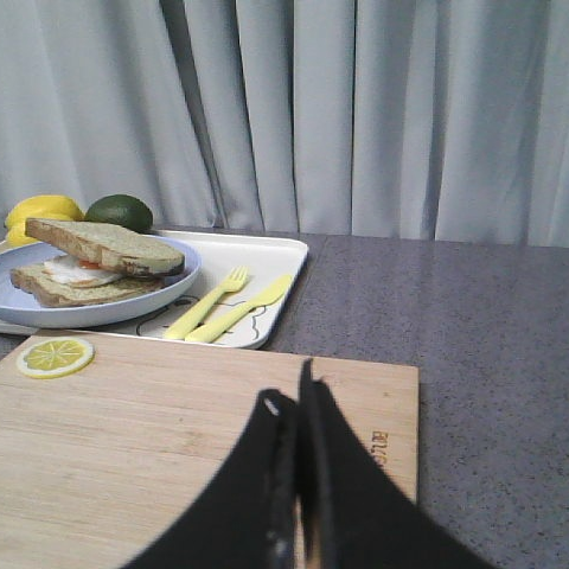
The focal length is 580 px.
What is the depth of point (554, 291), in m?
0.618
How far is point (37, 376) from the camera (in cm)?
44.6
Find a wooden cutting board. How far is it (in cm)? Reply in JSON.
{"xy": [63, 473], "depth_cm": 35.5}
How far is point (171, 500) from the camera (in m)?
0.334
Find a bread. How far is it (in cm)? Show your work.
Position in the image: (126, 251)
Edge pixels: (30, 218), (181, 271)
Size in the image = √((181 - 30)² + (271 - 218)²) = 160 px
Real size ≈ 16.2 cm
Depth = focal length × real size / size in the image = 580 × 16.2 / 160 = 58.7 cm
